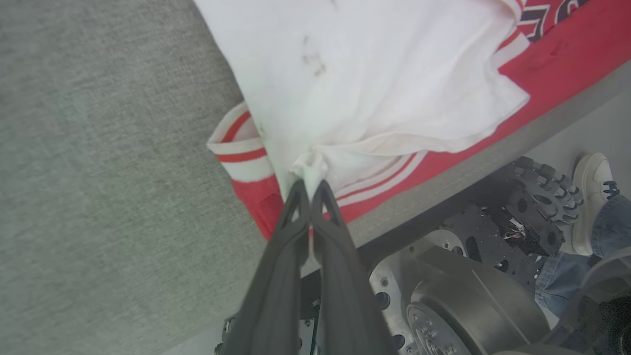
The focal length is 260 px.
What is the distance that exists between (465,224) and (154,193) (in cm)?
53.1

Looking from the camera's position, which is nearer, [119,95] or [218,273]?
[119,95]

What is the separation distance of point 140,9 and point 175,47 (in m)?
0.017

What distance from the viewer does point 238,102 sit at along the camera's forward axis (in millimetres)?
106

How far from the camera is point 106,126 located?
0.307 feet

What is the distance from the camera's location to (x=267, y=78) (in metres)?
0.102

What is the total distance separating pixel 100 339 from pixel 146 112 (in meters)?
0.103

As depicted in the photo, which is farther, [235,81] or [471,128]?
[471,128]

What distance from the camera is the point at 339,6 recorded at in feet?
0.339

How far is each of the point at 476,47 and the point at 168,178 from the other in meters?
0.152

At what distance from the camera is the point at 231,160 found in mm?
106

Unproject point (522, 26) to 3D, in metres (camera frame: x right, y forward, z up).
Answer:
(0.119, 0.137, 0.087)

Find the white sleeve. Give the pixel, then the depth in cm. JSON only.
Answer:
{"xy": [365, 66], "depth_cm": 10.7}

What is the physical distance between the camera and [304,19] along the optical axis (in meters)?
0.102

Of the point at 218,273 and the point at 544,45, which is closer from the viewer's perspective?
the point at 218,273

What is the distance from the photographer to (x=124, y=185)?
99 mm

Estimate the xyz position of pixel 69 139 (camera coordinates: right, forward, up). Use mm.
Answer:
(-88, 91, 13)

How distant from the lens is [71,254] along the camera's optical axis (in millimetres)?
99
